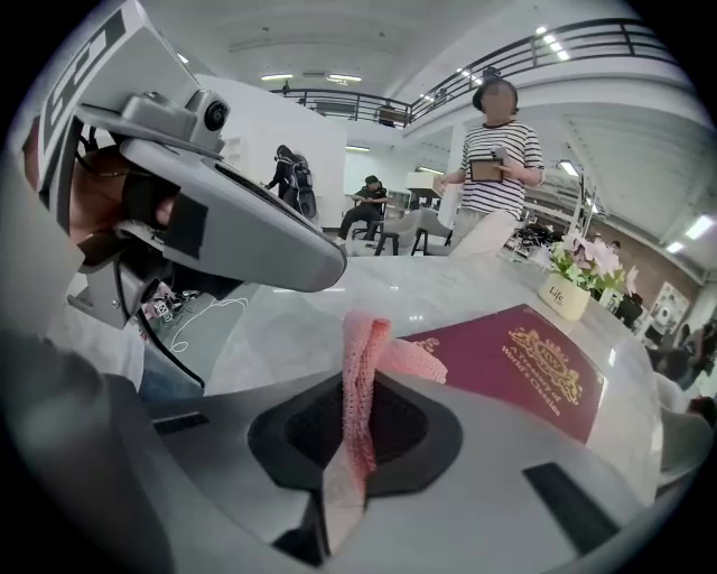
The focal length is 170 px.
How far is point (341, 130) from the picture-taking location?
2541 mm

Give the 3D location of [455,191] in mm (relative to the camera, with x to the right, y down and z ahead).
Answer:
(1584, -1602, 2443)

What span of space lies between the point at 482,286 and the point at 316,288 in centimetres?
37.7

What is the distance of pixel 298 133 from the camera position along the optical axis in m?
2.37

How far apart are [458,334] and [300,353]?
152mm

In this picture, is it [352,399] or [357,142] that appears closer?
[352,399]

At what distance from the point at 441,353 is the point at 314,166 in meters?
3.62

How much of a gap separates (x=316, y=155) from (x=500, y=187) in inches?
126.66

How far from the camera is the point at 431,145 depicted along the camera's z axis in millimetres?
3465

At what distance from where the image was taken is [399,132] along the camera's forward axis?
3.60 metres

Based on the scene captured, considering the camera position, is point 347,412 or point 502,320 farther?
point 502,320

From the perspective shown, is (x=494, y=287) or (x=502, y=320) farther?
(x=494, y=287)

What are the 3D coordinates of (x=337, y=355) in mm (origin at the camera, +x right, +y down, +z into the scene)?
(-25, 71, 161)

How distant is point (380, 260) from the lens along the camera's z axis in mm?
384

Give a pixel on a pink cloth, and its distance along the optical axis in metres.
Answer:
(361, 376), 0.087 metres

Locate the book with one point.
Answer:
(527,364)

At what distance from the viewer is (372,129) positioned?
341.1 centimetres

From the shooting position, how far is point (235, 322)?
17.8 cm

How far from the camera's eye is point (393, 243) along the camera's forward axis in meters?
1.18
